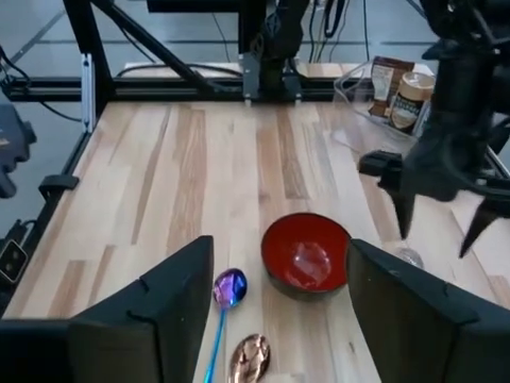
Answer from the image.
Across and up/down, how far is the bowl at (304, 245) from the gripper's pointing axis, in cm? The alignment correction needed for the bowl at (304, 245) in gripper coordinates is 6.1 centimeters right and 16.7 centimeters down.
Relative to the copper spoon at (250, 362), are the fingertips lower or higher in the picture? In the picture, the fingertips appear higher than the copper spoon at (250, 362).
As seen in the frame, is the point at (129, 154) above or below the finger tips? The point at (129, 154) appears above the finger tips in the frame.
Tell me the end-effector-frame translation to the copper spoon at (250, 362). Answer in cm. Move the gripper 1.0 centimeters left, 24.1 centimeters down and 18.4 centimeters forward.
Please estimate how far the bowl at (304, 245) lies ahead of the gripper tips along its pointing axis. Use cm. Estimated 30.4 centimeters.
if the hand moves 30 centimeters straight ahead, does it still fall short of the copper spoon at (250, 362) no
